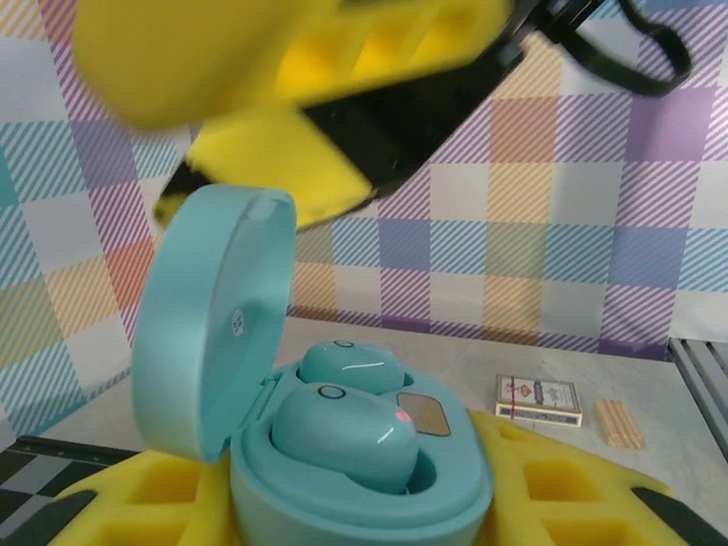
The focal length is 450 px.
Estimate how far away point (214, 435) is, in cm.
6.1
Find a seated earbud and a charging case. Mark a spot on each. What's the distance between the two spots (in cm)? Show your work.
Seated earbud: pixel (353, 432), depth ≈ 5.6 cm
Charging case: pixel (196, 344), depth ≈ 5.0 cm
Difference in the image plane ≈ 2.1 cm
Depth difference = 5.6 − 5.0 = 0.6 cm
Straight-line distance = √(difference in the image plane² + depth difference²) = √(2.1² + 0.6²) = 2.2 cm
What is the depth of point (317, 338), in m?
0.703
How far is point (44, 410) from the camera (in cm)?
55.0
